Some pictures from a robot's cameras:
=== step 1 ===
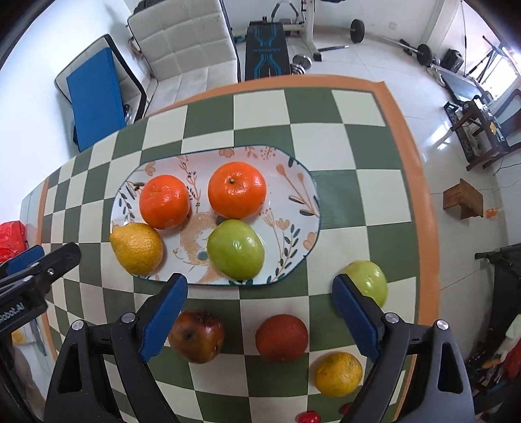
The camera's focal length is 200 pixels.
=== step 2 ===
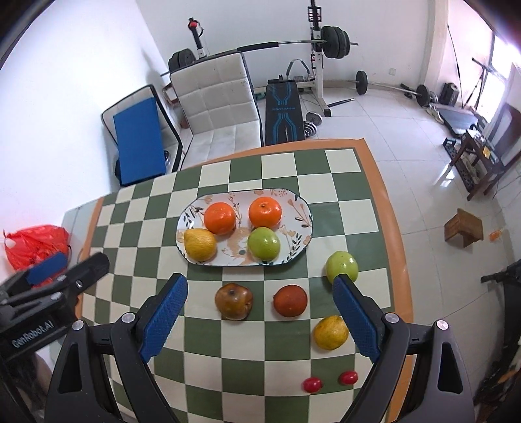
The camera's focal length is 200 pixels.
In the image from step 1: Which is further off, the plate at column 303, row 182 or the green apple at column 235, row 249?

the plate

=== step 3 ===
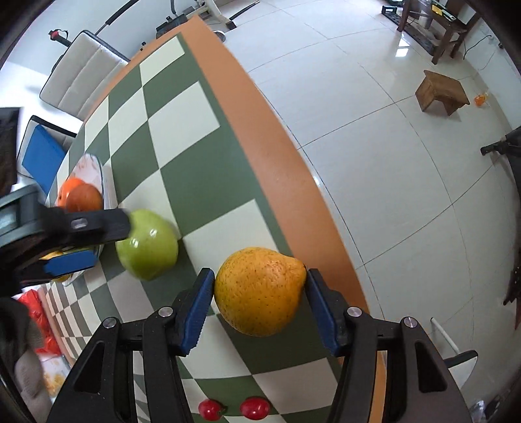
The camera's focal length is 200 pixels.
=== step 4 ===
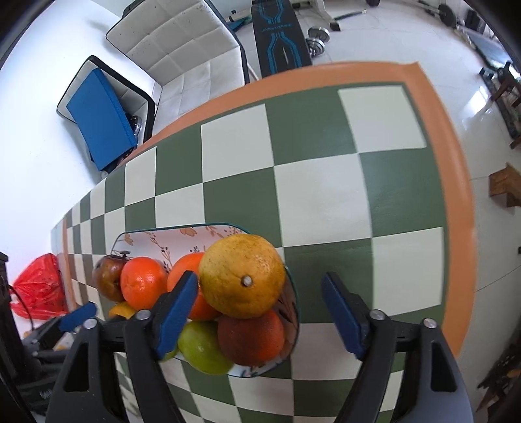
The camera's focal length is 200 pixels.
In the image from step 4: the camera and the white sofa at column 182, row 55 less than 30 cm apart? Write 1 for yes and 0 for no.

0

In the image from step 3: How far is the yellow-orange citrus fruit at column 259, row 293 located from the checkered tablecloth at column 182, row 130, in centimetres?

About 17.0 cm, straight-line.

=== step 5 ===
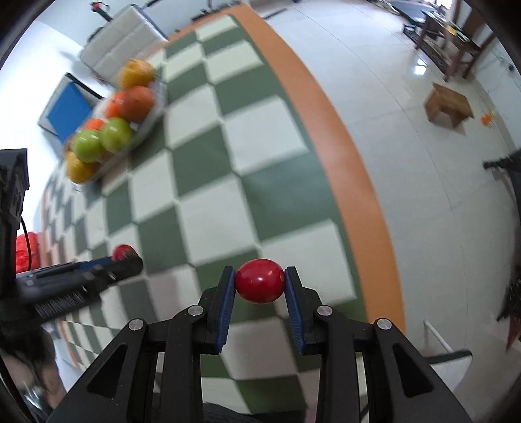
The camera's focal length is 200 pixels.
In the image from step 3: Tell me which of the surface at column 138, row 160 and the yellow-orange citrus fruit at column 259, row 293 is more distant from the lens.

It would be the surface at column 138, row 160.

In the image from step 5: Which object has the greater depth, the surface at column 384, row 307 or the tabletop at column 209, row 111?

My answer is the tabletop at column 209, row 111.

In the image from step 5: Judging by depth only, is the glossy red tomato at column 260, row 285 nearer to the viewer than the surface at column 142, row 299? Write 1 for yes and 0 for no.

1

